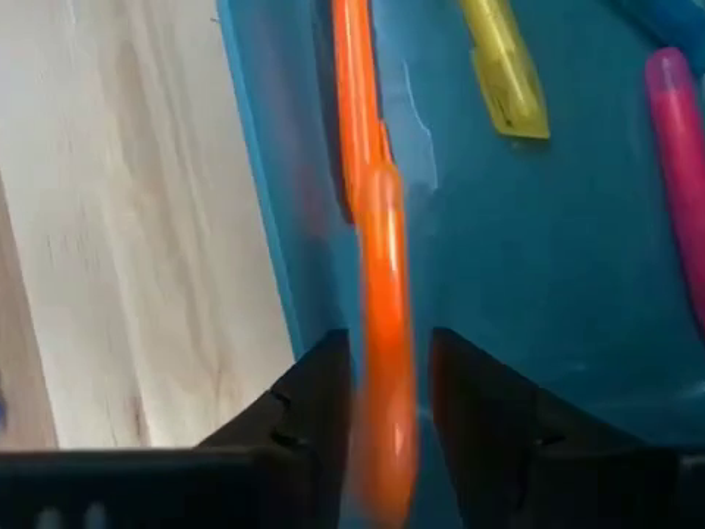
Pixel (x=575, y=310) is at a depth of 15 centimetres.
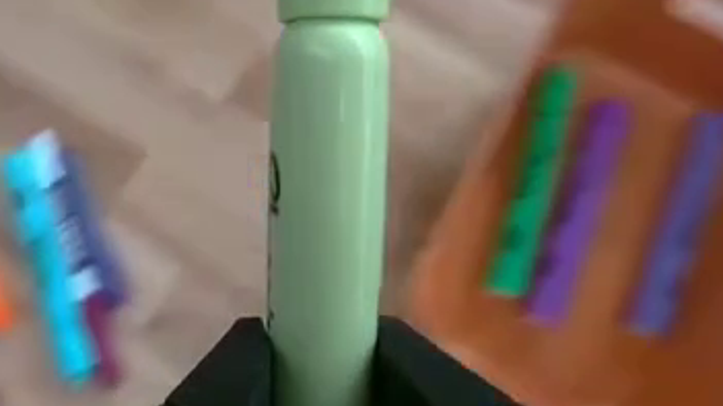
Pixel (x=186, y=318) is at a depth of 33 centimetres.
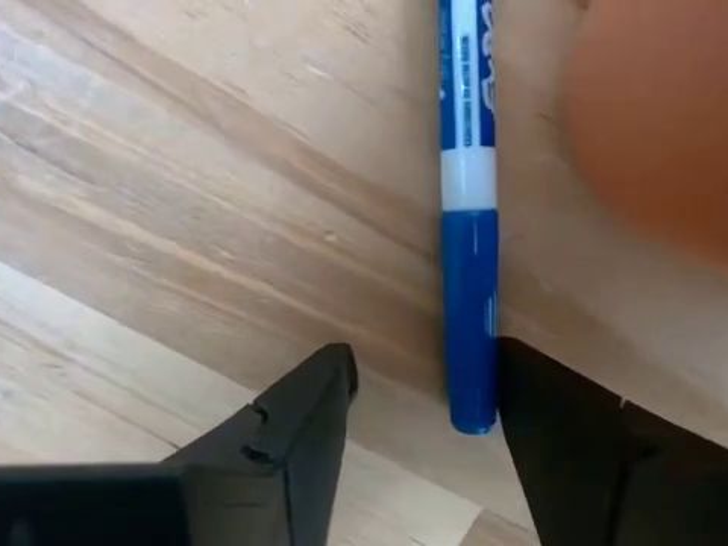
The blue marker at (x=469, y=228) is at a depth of 9 centimetres.
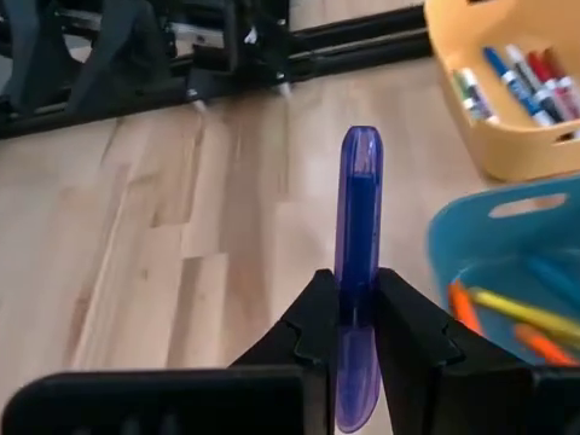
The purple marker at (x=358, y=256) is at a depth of 9 centimetres.
